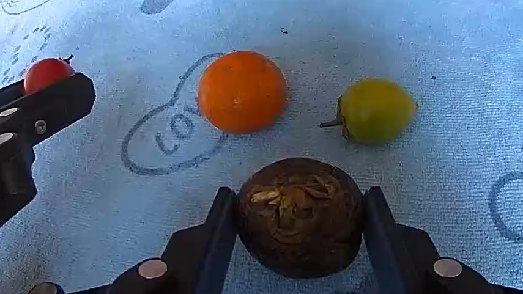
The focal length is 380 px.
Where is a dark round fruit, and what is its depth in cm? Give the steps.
Location: (299, 206)
Edge pixels: (240, 219), (361, 217)
Size in the image = sqrt((361 - 240)**2 + (219 - 217)**2) = 121 px
Physical size ~ 3.6 cm
Depth = focal length * physical size / size in the image = 380 * 3.6 / 121 = 11.3 cm
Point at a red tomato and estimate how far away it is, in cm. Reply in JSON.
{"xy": [48, 71], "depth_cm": 13.5}
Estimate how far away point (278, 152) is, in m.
0.17
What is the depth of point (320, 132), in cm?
16.8
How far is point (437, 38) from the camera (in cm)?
19.5
